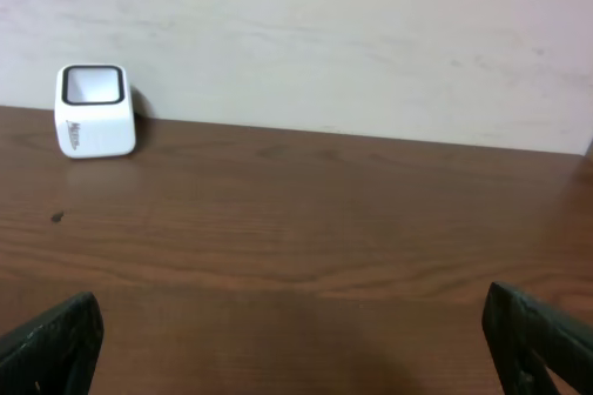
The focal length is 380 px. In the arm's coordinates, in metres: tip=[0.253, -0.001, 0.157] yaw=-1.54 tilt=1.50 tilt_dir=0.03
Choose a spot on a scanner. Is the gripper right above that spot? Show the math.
Scanner: pixel (94, 111)
Spot straight below the gripper: below the picture
Error right in the picture ≈ -0.222 m
Error up in the picture ≈ 0.365 m
Picture right, in the arm's axes = (cos(yaw), sin(yaw)) = (cos(-1.54), sin(-1.54)) = (0.031, -1.000)
Picture up, in the arm's axes = (-sin(yaw), cos(yaw)) = (1.000, 0.031)
Move = error right · picture right + error up · picture up = -0.222 · (0.031, -1.000) + 0.365 · (1.000, 0.031) = (0.358, 0.233) m
Target = tip + move = (0.253, -0.001) + (0.358, 0.233) = (0.611, 0.232) m
Distance to move = √(0.358² + 0.233²) = 0.427 m
Lined up (within 0.02 m)? 0.427 ≥ 0.02, so no
